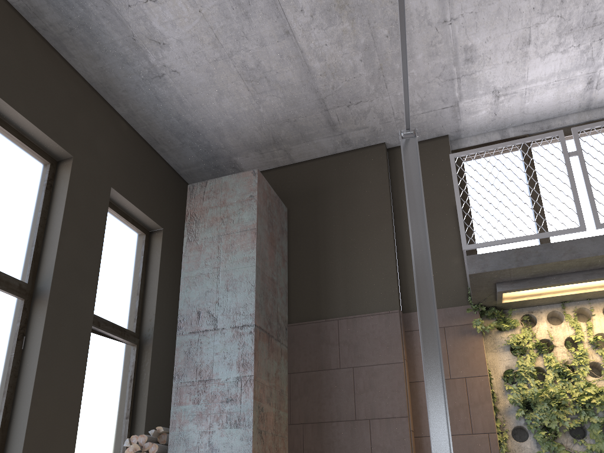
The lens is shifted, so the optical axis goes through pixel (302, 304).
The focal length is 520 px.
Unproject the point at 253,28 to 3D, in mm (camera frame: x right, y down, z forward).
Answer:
(-403, -2312, 4336)

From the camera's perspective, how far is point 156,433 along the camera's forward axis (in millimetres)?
4632

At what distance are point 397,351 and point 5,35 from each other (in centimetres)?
416

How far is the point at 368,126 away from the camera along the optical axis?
5.49 meters

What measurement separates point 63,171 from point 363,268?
2931 mm

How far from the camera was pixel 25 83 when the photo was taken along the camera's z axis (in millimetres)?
4120

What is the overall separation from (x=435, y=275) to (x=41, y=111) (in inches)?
150

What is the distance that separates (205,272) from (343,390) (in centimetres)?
174

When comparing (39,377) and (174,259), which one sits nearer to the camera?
(39,377)

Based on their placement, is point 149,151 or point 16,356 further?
point 149,151

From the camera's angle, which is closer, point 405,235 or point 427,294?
point 427,294

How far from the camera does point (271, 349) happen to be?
4.85 metres

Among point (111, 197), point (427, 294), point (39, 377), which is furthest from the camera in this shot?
point (111, 197)

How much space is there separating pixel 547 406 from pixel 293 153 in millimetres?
3702

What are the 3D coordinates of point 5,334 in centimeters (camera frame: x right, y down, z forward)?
(-222, 22, 387)

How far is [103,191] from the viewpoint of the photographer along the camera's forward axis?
485 centimetres

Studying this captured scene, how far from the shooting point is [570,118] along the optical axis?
534cm

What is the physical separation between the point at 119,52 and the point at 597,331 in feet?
16.0

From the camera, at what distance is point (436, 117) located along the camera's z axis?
537 centimetres

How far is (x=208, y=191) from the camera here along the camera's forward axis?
528 cm

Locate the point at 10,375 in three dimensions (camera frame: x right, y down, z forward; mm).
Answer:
(-2157, 525, 3825)

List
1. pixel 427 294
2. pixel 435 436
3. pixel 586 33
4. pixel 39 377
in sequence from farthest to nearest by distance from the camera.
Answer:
pixel 586 33 → pixel 39 377 → pixel 427 294 → pixel 435 436

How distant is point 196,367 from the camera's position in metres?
4.63
